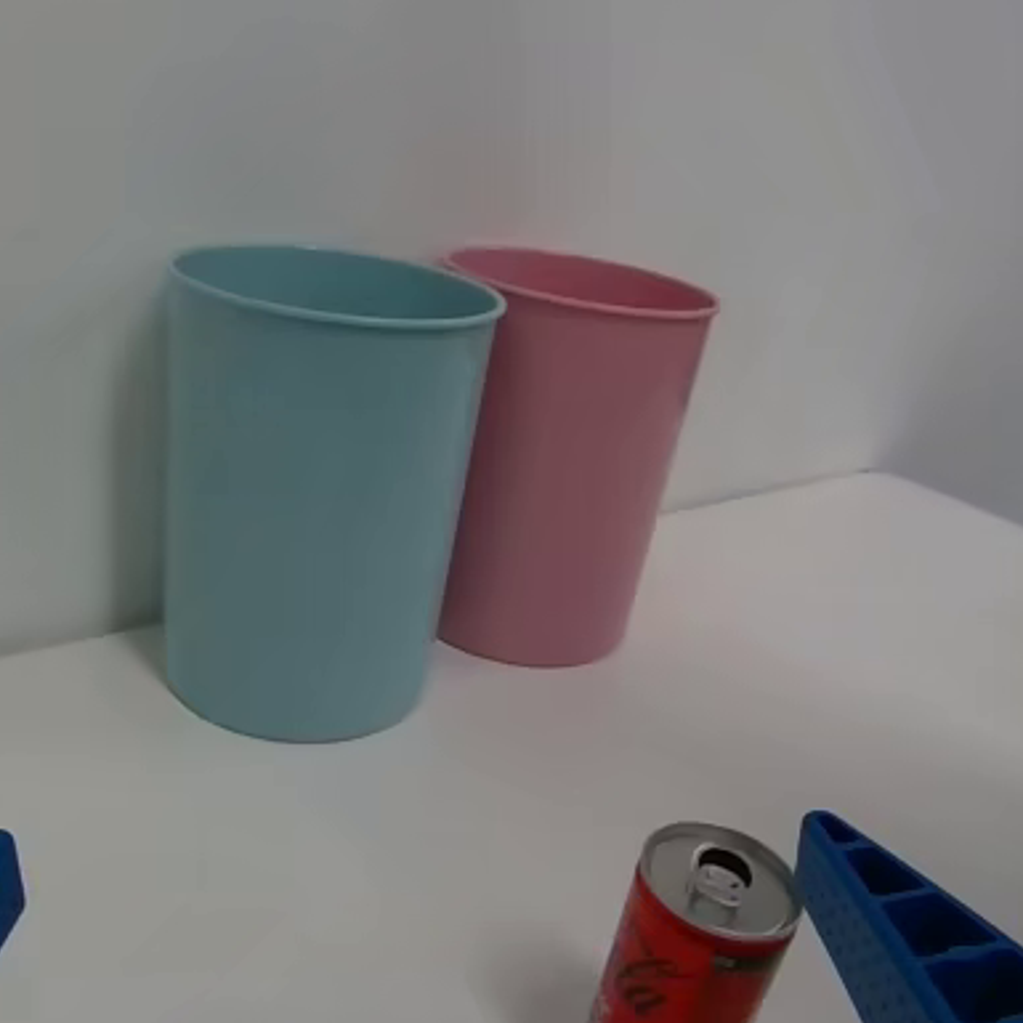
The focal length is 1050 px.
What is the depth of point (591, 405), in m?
0.562
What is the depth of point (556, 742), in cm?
57.0
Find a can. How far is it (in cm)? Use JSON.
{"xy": [689, 984], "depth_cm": 32.0}
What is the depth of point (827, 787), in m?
0.562
